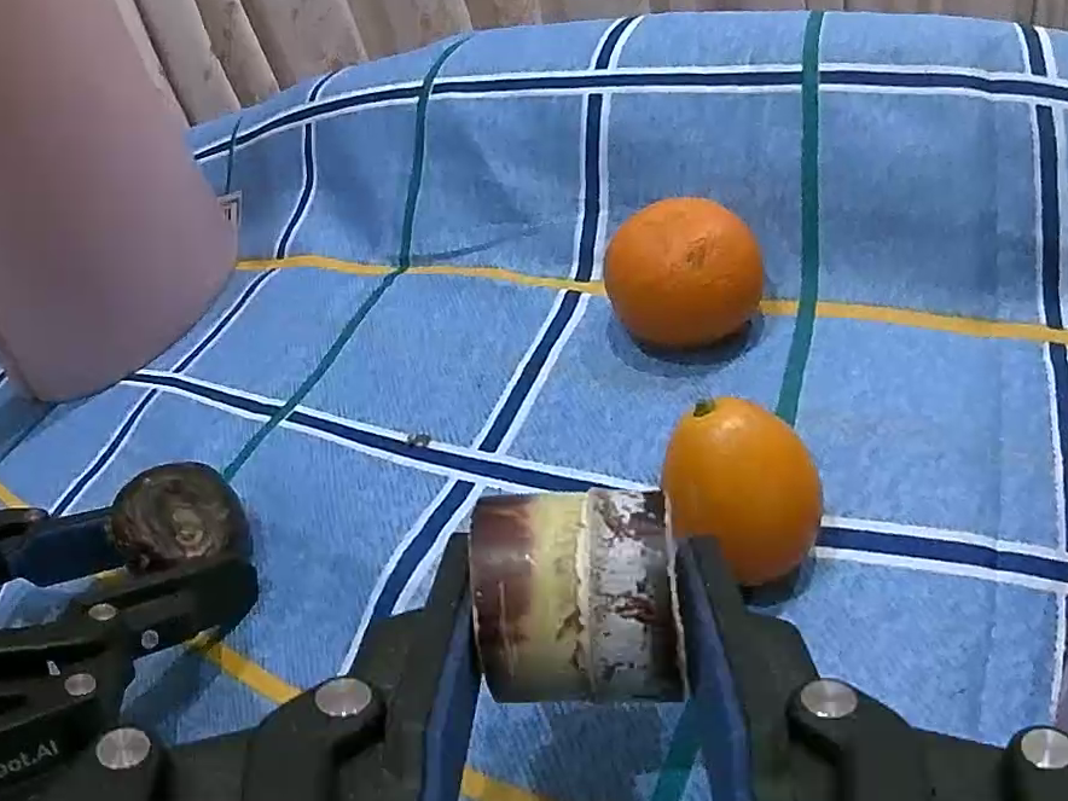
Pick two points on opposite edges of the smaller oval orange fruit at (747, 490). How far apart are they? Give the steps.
Physical size: about 3.7 cm
Edges: (672, 434), (815, 542)
Apparent size = sqrt((815 - 672)^2 + (542 - 434)^2) = 179 px
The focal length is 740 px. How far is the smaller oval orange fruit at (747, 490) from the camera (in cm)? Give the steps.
Depth = focal length * physical size / apparent size = 740 * 3.7 / 179 = 15.3 cm
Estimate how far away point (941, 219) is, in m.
0.202
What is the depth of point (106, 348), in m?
0.277
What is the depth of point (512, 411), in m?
0.213
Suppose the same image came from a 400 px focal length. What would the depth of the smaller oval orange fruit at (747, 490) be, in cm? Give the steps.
Depth = focal length * physical size / apparent size = 400 * 3.7 / 179 = 8.3 cm
